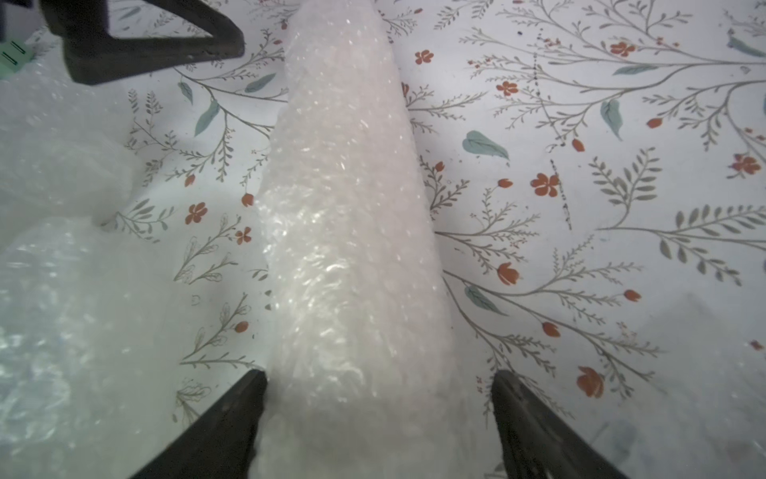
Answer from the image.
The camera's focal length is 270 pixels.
How far away along the pointing direction is the bubble wrap near 331,153 from the gripper fingertips? Roughly is fine. -> 6 centimeters
Is the bubble wrap near 331,153 leftwards compared to the claw? Answer yes or no. -> yes
